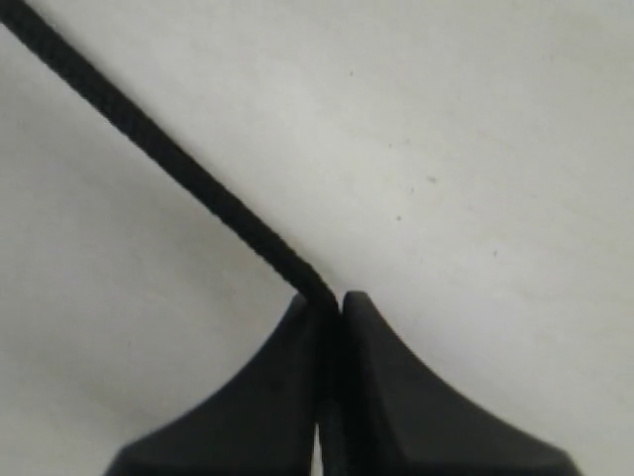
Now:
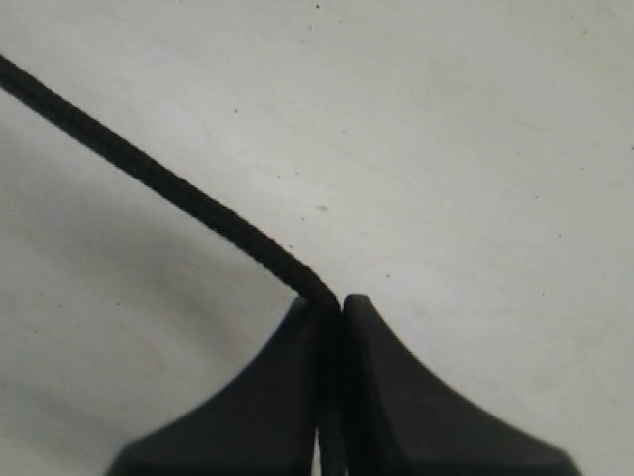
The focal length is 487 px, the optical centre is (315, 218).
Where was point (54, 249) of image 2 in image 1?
[155, 196]
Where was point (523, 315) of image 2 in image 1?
[620, 282]
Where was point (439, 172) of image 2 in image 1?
[540, 127]
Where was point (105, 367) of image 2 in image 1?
[201, 313]
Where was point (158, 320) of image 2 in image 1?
[251, 270]
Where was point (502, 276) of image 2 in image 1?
[601, 240]
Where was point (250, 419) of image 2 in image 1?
on the gripper
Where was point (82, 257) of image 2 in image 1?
[181, 205]
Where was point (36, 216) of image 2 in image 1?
[138, 164]
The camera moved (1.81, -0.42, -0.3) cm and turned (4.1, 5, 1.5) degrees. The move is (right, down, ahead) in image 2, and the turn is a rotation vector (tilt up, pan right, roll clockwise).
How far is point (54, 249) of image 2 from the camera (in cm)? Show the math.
In image 1: (155, 196)
Lens distortion: small
Corrected for the turn = (155, 196) rotated by (-4.1, -5, -1.5) degrees = (106, 236)
Parallax in x = 106 - 54 = 52 px
Pixels from centre = 106 - 315 = -209 px
Depth = (focal length · move right - pixels from centre · move ahead) / parallax = (487 · 1.81 - (-209) · (-0.3)) / 52 = (881.47 - 62.7) / 52 = 818.77 / 52 = 15.7 cm
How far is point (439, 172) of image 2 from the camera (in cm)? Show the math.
In image 1: (540, 127)
Lens distortion: small
Corrected for the turn = (540, 127) rotated by (-4.1, -5, -1.5) degrees = (486, 160)
Parallax in x = 486 - 439 = 47 px
Pixels from centre = 486 - 315 = 171 px
Depth = (focal length · move right - pixels from centre · move ahead) / parallax = (487 · 1.81 - 171 · (-0.3)) / 47 = (881.47 - (-51.3)) / 47 = 932.77 / 47 = 19.8 cm
